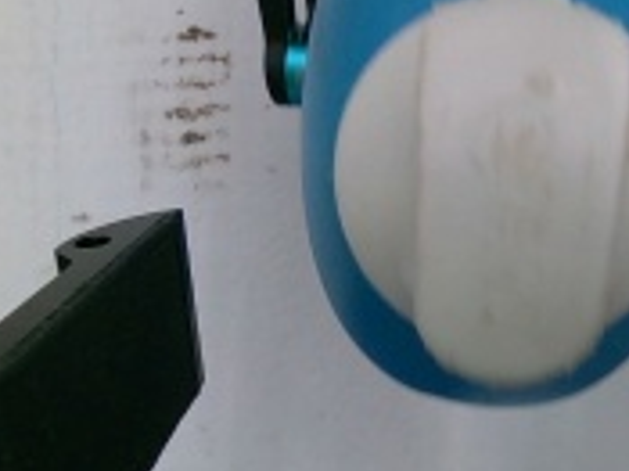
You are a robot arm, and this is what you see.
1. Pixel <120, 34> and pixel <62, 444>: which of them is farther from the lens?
Pixel <120, 34>.
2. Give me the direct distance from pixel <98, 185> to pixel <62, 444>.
About 30.0 cm.
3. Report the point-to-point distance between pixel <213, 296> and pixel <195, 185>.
About 5.0 cm.
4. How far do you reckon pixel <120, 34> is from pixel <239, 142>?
About 7.0 cm.
